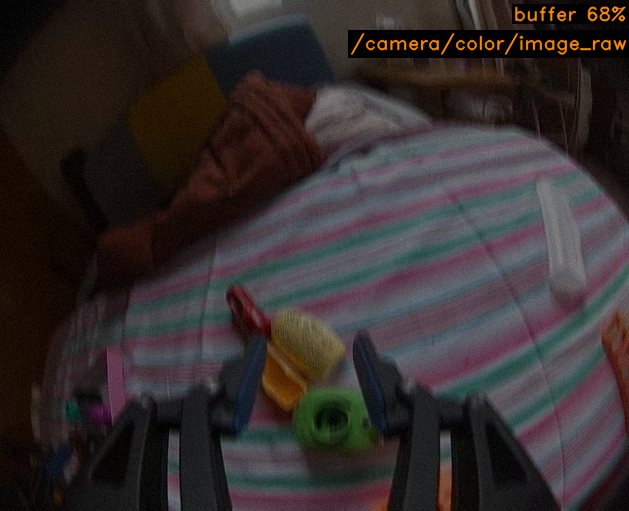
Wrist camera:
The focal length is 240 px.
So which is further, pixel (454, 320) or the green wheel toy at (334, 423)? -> pixel (454, 320)
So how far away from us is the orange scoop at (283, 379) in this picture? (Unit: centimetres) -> 18.6 cm
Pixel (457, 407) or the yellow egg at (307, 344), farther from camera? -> the yellow egg at (307, 344)
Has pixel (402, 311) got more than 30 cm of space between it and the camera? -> nope
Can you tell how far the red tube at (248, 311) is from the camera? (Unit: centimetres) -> 23.1 cm
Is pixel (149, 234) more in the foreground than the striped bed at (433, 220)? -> nope
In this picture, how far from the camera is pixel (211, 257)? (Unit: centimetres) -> 33.5 cm
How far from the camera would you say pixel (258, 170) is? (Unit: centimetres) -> 33.9 cm
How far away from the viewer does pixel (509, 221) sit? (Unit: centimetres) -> 20.3 cm
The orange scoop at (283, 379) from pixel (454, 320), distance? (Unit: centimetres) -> 15.4 cm
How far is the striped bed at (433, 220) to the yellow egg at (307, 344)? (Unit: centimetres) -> 18.9 cm
